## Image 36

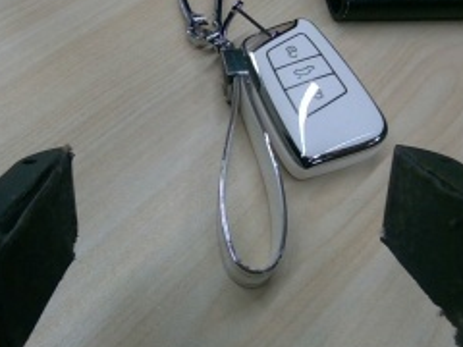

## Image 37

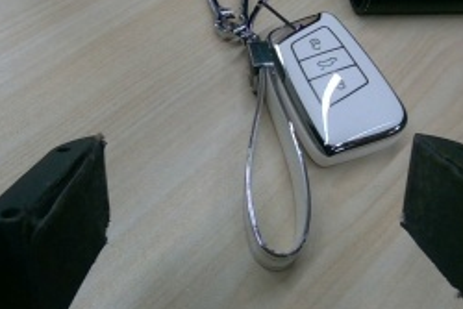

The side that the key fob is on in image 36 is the right.
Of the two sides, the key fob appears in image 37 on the right.
